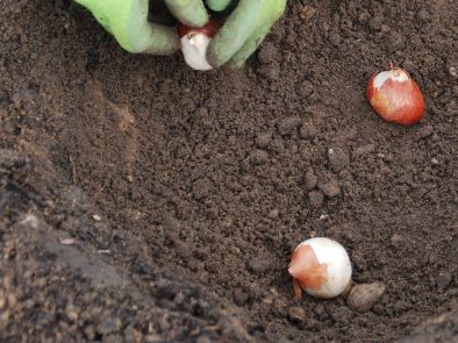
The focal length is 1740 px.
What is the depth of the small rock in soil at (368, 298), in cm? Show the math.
Endpoints: (346, 295), (383, 295)
True size ≈ 2.4 cm
Size in pixels = 383 − 346 = 37 px
Depth = focal length × true size ÷ size in pixels = 1740 × 2.4 ÷ 37 = 112.9 cm
